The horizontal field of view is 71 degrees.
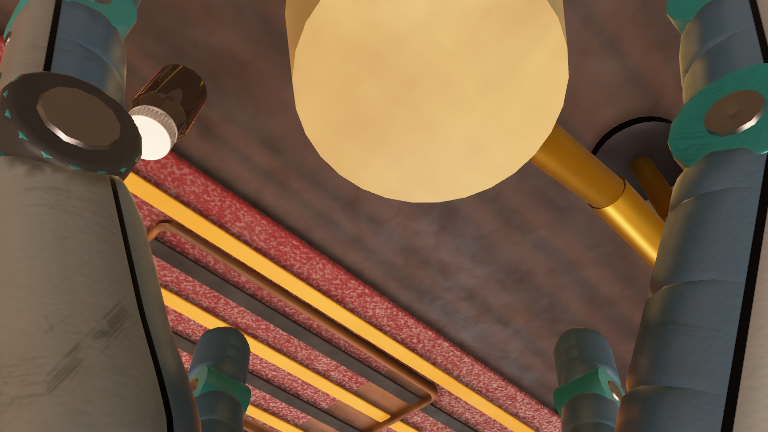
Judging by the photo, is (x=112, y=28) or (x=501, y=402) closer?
(x=112, y=28)

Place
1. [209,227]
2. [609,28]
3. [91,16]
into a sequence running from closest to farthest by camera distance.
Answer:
[91,16] → [609,28] → [209,227]

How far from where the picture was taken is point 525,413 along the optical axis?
2.497 feet

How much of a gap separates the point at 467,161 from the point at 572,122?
0.383 m

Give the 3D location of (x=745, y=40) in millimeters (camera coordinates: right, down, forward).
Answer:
(43, -21, 65)

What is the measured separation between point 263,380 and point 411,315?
22.7cm

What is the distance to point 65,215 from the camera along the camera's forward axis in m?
0.053

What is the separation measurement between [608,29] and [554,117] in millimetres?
351

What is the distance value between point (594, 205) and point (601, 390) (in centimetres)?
13.8

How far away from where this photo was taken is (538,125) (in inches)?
5.61

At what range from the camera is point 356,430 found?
2.573 ft

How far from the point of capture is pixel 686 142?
62mm

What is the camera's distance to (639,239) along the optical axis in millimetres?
262

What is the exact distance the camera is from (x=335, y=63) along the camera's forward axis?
132 millimetres

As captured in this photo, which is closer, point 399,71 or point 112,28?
point 112,28

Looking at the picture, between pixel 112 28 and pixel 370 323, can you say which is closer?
pixel 112 28

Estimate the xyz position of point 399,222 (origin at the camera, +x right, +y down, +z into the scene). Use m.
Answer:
(0.016, 0.007, 0.567)

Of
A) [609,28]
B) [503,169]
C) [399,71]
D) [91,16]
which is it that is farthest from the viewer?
[609,28]

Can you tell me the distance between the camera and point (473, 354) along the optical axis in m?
0.699

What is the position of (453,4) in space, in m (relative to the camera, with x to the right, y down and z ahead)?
(0.016, -0.048, 0.122)

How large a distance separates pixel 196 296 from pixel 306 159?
9.11 inches

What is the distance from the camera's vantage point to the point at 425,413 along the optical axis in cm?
75.4
